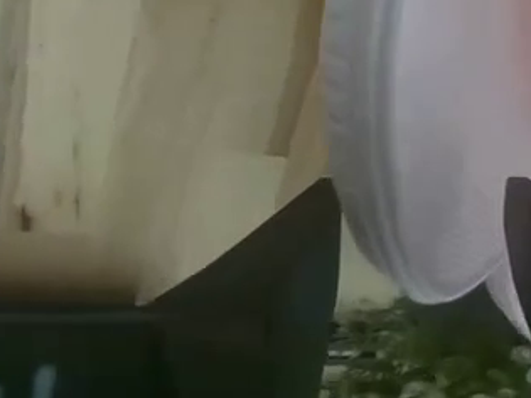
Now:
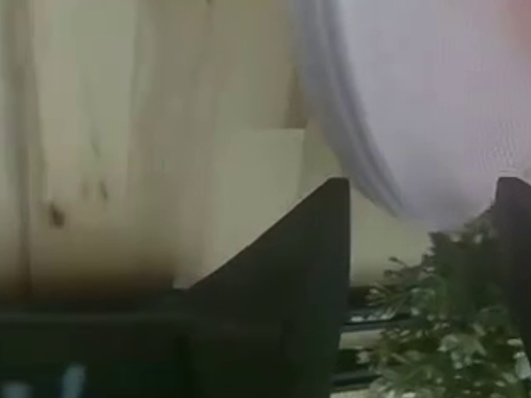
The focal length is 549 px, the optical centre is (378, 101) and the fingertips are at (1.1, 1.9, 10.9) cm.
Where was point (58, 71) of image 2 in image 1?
[49, 75]
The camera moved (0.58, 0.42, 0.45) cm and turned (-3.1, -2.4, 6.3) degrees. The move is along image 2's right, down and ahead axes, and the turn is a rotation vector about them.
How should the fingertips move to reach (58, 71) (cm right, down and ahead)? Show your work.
Match in image 1: (49, 75)
Lens distortion: small
Without the rotation = (49, 75) rotated by (3.1, 2.4, -6.3) degrees = (76, 80)
Parallax in x = 76 − 58 = 18 px
Pixels from centre = 76 − 378 = -302 px
Depth = (focal length × move right − pixels from centre × move ahead) ÷ parallax = (549 × 0.58 − (-302) × 0.45) ÷ 18 = (318.42 − (-135.9)) ÷ 18 = 454.32 ÷ 18 = 25.2 cm
Right of the camera ≈ -14.9 cm
Down from the camera ≈ -1.4 cm
Offset = (right, down, depth) − fingertips = (-14.9, -1.4, 25.2) − (1.1, 1.9, 10.9) = (-16.0, -3.3, 14.3) cm
Between the fingers? no
